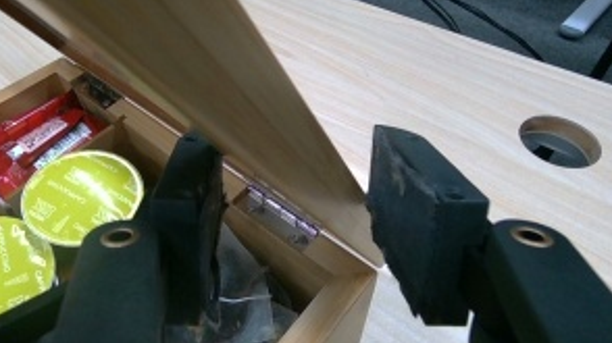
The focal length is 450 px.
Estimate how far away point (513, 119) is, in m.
0.328
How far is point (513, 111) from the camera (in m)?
0.335
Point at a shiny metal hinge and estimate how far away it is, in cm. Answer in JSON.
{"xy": [275, 215], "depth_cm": 19.4}
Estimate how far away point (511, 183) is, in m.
0.288
